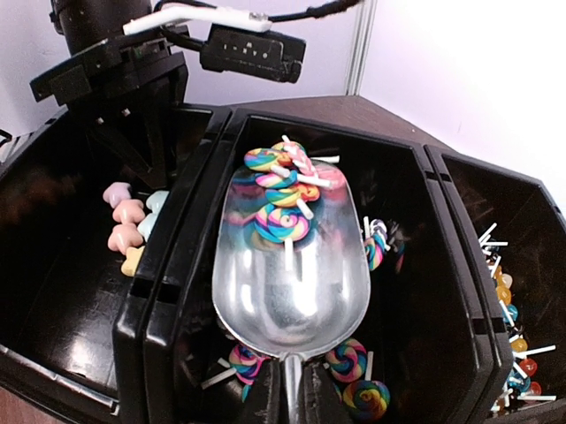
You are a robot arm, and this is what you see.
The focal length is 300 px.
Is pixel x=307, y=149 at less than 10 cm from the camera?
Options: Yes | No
No
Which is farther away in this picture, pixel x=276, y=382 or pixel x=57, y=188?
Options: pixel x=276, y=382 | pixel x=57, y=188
pixel x=57, y=188
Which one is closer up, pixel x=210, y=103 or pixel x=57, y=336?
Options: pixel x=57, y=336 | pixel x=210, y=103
pixel x=57, y=336
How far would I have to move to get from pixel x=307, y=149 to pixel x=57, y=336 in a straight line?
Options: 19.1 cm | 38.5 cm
19.1 cm
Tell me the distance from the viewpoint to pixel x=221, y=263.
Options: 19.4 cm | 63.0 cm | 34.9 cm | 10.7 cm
10.7 cm
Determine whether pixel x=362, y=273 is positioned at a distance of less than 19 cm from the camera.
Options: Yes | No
Yes
